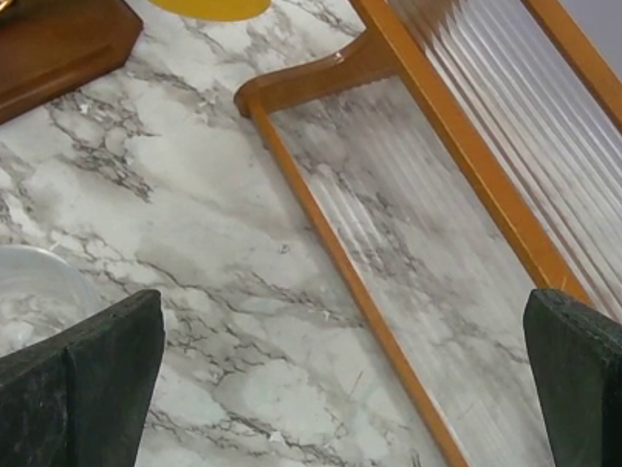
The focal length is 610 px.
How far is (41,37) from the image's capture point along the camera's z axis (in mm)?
474

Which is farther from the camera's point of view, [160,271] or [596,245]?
[596,245]

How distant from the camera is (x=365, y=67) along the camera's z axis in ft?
1.687

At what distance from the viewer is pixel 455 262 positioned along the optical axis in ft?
1.578

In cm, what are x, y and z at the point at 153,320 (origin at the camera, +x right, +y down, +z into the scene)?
(-3.7, 2.0, 14.7)

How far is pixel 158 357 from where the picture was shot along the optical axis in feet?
0.495

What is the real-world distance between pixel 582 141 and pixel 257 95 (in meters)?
0.282

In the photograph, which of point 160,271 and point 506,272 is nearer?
point 160,271

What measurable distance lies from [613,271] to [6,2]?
52.4cm

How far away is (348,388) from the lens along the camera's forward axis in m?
0.422

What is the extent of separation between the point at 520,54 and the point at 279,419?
0.972ft

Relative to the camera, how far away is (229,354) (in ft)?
1.368

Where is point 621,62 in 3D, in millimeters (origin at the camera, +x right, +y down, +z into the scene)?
(278, -154, 519)

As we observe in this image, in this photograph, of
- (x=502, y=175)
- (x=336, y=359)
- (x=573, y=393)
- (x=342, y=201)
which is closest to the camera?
(x=573, y=393)

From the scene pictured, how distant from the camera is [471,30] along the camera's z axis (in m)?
0.468

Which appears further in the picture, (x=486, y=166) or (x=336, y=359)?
(x=336, y=359)

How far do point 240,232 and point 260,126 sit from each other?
0.276 feet

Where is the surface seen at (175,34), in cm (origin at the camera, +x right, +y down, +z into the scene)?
(-11.3, -16.7, 52.1)

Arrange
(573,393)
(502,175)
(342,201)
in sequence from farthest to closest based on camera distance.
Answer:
1. (342,201)
2. (502,175)
3. (573,393)

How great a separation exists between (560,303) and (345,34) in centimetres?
48.1

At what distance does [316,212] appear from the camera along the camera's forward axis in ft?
1.459

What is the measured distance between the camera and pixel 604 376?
3.83 inches

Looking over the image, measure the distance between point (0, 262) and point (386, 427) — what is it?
0.891 ft
